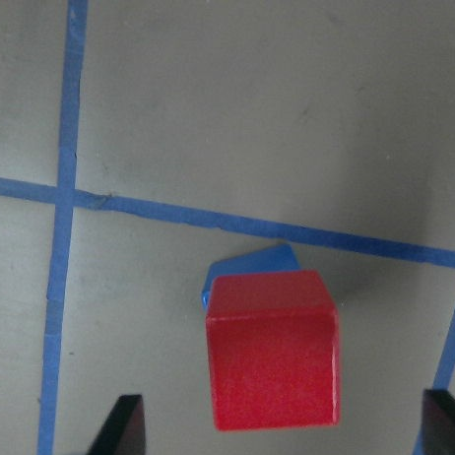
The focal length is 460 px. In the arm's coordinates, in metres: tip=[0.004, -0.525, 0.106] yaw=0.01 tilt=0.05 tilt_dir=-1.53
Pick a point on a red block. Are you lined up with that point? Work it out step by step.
Red block: pixel (271, 324)
Where the gripper would land: (278, 392)
Gap right in the image ≈ -0.002 m
Gap up in the image ≈ 0.026 m
Image right, in the arm's axes = (cos(yaw), sin(yaw)) = (cos(0.01), sin(0.01)) = (1.000, 0.010)
Image up, in the arm's axes = (-sin(yaw), cos(yaw)) = (-0.010, 1.000)
Move = gap right × image right + gap up × image up = -0.002 × (1.000, 0.010) + 0.026 × (-0.010, 1.000) = (-0.002, 0.026) m
Target = tip + move = (0.004, -0.525) + (-0.002, 0.026) = (0.002, -0.499) m
Distance to move = √((-0.002)² + 0.026²) = 0.026 m
Lined up (within 0.02 m)? 0.026 ≥ 0.02, so no
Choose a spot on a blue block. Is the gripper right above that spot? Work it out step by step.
Blue block: pixel (278, 258)
Where the gripper would land: (278, 392)
Gap right in the image ≈ 0.005 m
Gap up in the image ≈ 0.033 m
Image right, in the arm's axes = (cos(yaw), sin(yaw)) = (cos(0.01), sin(0.01)) = (1.000, 0.010)
Image up, in the arm's axes = (-sin(yaw), cos(yaw)) = (-0.010, 1.000)
Move = gap right × image right + gap up × image up = 0.005 × (1.000, 0.010) + 0.033 × (-0.010, 1.000) = (0.005, 0.033) m
Target = tip + move = (0.004, -0.525) + (0.005, 0.033) = (0.009, -0.492) m
Distance to move = √(0.005² + 0.033²) = 0.033 m
Lined up (within 0.02 m)? 0.033 ≥ 0.02, so no
